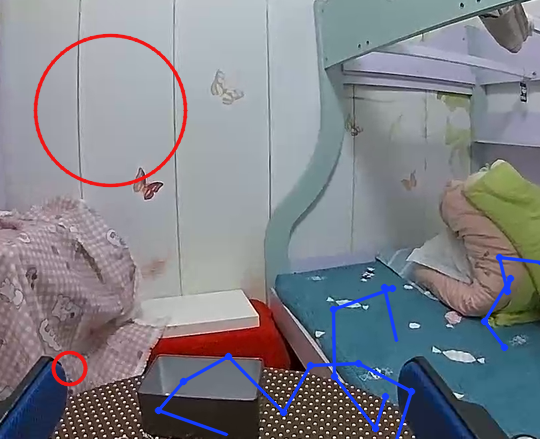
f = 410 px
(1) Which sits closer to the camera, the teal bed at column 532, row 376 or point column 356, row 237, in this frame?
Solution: the teal bed at column 532, row 376
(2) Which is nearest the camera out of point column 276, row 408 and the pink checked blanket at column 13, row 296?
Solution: point column 276, row 408
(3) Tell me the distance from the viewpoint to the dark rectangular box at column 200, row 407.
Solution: 428 millimetres
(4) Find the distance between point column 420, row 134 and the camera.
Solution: 1920 millimetres
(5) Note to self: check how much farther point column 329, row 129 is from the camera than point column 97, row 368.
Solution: 543 millimetres
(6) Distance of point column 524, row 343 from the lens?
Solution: 1119 millimetres
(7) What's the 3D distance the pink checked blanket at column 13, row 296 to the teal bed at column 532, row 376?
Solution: 1408 millimetres
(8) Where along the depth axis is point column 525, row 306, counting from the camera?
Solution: 1233 millimetres
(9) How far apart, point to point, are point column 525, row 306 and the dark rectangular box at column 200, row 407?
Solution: 1278 millimetres
